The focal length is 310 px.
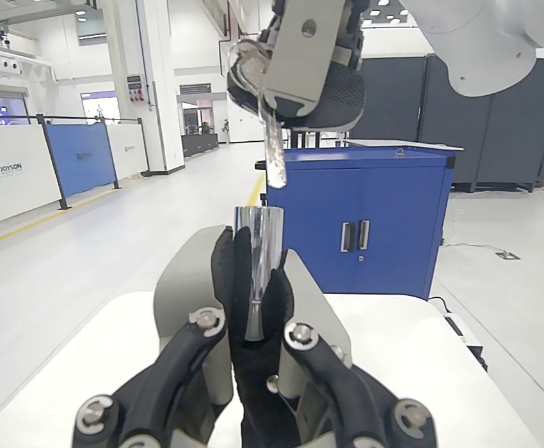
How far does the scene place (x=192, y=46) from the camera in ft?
22.18

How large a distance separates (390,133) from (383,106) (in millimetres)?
350

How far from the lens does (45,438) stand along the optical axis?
0.28 metres

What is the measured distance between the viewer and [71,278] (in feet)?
6.50

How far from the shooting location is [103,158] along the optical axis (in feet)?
15.89

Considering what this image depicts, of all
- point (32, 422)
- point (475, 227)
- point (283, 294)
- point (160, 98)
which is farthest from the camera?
point (160, 98)

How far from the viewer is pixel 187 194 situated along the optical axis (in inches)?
176.54

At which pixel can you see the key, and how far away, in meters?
(273, 161), 0.119 meters

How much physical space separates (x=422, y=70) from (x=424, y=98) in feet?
1.06

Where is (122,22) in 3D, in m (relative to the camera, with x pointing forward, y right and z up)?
(4.896, -2.355, 3.188)

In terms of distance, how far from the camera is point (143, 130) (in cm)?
601.9

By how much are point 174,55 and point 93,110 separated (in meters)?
2.10

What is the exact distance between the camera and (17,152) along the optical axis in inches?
127.61

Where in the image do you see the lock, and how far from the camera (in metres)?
(258,273), 0.107 metres

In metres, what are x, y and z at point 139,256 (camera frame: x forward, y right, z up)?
(2.334, -1.036, -0.252)

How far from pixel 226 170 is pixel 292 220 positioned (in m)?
5.19

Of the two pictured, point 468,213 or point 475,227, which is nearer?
point 475,227

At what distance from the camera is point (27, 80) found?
5.37 meters

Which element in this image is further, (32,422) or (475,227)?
(475,227)
